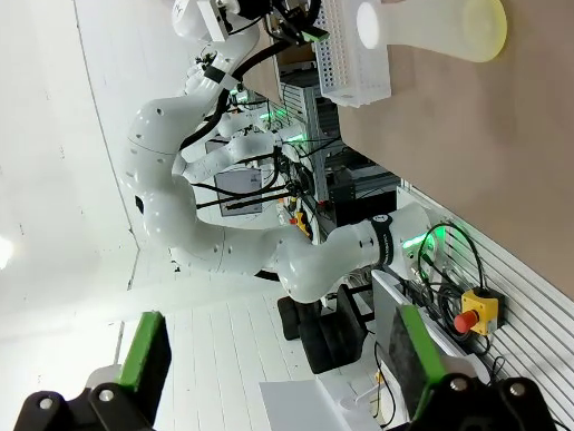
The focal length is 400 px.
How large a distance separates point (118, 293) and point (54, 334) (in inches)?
33.98

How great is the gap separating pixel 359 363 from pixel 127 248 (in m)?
3.27

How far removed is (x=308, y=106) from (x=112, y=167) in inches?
129.66

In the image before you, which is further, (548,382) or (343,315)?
(343,315)

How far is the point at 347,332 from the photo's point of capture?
9.587 feet

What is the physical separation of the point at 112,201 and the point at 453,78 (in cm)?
461.8

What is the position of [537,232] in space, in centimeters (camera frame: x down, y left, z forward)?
(2.1, -31.1, 43.4)

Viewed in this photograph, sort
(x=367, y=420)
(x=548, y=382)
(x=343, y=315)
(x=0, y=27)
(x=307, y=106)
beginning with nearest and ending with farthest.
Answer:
(x=548, y=382) → (x=367, y=420) → (x=307, y=106) → (x=343, y=315) → (x=0, y=27)

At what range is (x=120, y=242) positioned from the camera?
473.8 cm

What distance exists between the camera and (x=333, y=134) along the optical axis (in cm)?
201.4

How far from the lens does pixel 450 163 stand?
597 millimetres

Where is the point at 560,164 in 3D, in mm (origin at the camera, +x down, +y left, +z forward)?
(-55, -304, 374)

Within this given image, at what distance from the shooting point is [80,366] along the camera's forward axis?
313.3 cm

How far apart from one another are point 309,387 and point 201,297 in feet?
8.73

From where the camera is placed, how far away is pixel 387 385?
1.30 meters

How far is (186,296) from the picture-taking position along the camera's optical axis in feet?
13.07

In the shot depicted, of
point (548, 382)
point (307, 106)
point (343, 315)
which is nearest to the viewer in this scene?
point (548, 382)

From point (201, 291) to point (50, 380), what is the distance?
176.8cm

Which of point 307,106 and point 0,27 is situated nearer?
point 307,106

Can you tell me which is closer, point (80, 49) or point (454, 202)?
point (454, 202)

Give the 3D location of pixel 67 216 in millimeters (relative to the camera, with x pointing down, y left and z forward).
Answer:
(20, 2654, 4398)

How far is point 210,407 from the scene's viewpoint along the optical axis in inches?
108.29

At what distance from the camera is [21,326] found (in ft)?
11.83
